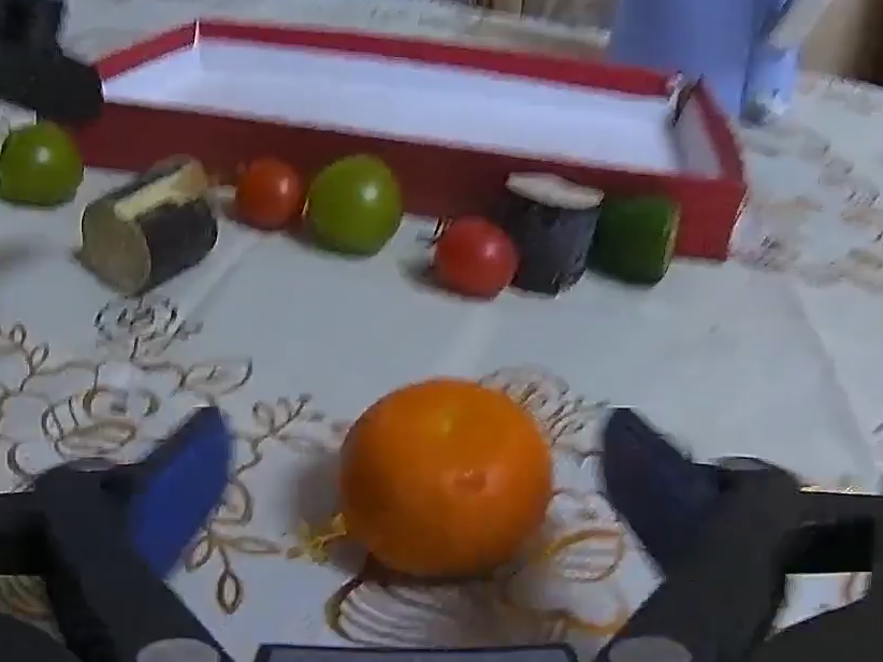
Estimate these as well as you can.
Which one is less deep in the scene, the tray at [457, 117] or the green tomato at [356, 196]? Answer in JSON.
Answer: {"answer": "green tomato"}
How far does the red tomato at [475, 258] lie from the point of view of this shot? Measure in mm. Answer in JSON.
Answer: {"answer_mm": 265}
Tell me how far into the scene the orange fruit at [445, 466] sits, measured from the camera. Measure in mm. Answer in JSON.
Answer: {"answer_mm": 151}
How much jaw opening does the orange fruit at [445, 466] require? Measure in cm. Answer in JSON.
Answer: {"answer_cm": 4.3}
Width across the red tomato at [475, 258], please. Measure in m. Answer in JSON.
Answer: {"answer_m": 0.029}
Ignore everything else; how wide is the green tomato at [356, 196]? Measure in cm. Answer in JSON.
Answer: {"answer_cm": 3.4}
